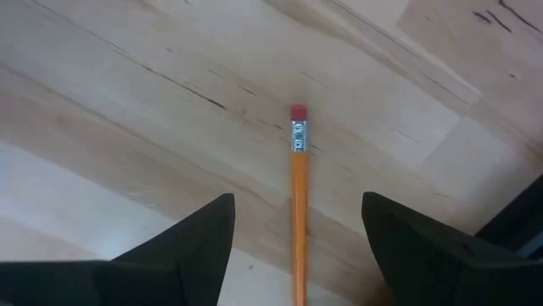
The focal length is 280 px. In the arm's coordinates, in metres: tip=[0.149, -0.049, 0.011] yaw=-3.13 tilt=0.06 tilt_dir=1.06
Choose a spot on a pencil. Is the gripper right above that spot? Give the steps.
Pencil: at (299, 212)
Spot straight below the gripper: (295, 172)
Offset right in the image: about 0.002 m
Offset up in the image: about -0.023 m
Image right, in the arm's axes = (cos(yaw), sin(yaw)) = (cos(-3.13), sin(-3.13)) = (-1.000, -0.012)
Image up, in the arm's axes = (-sin(yaw), cos(yaw)) = (0.012, -1.000)
Move = offset right * image right + offset up * image up = 0.002 * (-1.000, -0.012) + (-0.023) * (0.012, -1.000) = (-0.002, 0.023) m
New position = tip + move = (0.149, -0.049) + (-0.002, 0.023) = (0.147, -0.026) m
Distance to move = sqrt((-0.002)^2 + 0.023^2) = 0.023 m
Lined up (within 0.02 m)? 0.023 >= 0.02, so no
